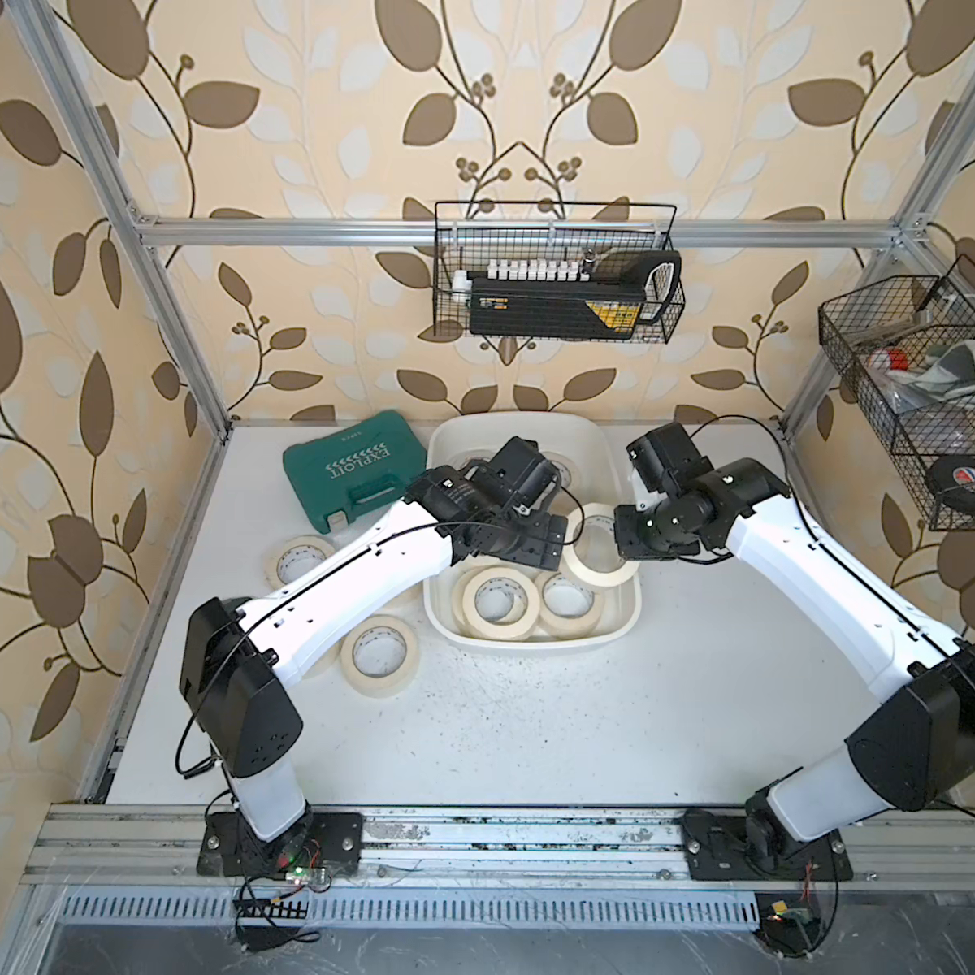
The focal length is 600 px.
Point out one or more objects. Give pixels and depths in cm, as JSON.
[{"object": "green tool case", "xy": [340, 474], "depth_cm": 108.5}, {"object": "aluminium base rail", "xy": [422, 864], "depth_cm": 74.3}]
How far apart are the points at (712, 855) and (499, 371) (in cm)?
84.0
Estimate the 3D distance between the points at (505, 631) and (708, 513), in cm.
41.1
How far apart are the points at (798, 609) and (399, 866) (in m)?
0.570
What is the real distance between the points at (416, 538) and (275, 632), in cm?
13.6
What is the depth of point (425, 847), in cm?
76.5
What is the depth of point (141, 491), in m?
1.001
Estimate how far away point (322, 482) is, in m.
1.092
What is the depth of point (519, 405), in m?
1.239
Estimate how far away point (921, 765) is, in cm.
43.3
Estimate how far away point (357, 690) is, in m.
0.884
